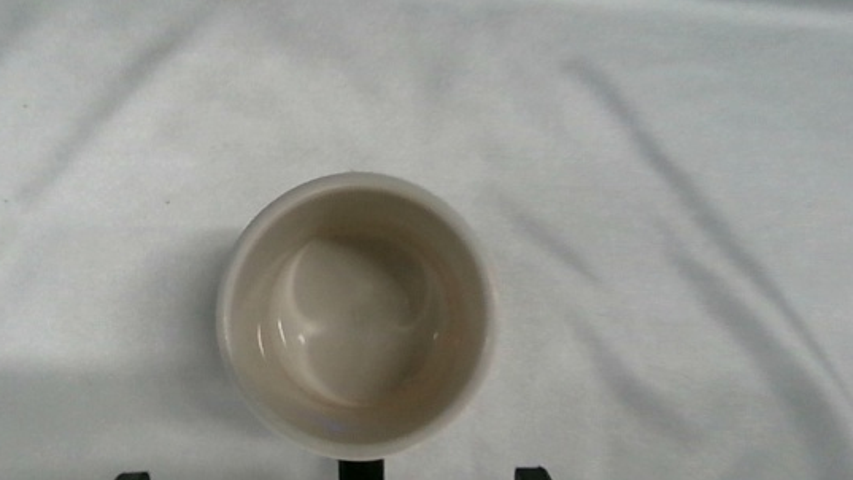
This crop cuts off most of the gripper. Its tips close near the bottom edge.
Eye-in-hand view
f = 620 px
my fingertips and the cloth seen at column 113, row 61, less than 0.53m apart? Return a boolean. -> true
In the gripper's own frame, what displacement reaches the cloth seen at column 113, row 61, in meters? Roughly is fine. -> left by 0.11m, up by 0.14m, forward by 0.15m
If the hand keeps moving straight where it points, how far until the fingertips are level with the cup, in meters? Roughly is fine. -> 0.12m
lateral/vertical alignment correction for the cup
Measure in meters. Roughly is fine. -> right by 0.00m, up by 0.02m
